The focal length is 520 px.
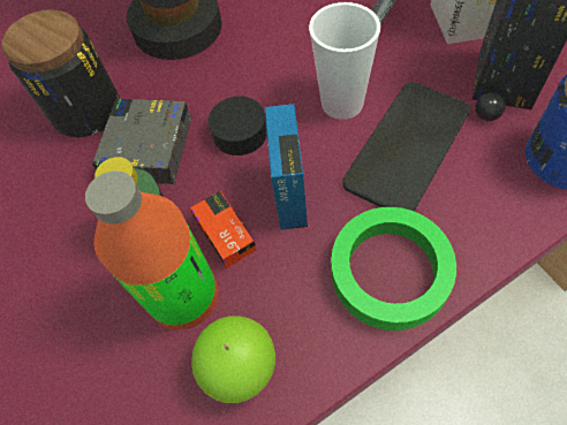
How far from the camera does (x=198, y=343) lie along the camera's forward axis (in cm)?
40.2

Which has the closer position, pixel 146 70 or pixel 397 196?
pixel 397 196

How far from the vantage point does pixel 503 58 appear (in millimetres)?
494

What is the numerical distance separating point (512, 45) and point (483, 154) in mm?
109

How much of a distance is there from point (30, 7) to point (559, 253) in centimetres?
110.9

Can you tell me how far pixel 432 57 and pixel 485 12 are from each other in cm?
7.3

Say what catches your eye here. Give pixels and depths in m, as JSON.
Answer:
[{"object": "box", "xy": [146, 136], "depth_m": 0.526}, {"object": "jar", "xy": [61, 71], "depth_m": 0.487}, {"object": "bottle", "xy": [151, 251], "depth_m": 0.342}]

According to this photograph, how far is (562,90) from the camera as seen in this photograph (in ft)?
1.417

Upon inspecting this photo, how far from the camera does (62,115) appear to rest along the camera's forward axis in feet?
1.743

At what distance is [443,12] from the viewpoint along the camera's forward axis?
59.2 centimetres

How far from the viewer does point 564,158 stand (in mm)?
456

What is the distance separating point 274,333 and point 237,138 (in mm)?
195

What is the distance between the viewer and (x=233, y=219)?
48.3 cm

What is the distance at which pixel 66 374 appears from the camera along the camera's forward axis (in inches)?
17.69

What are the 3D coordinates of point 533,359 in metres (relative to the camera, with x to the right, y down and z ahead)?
(0.546, 0.322, 1.131)

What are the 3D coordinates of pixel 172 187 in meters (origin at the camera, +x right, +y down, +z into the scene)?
(-0.112, -0.026, 0.531)

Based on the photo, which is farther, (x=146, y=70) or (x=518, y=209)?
(x=146, y=70)
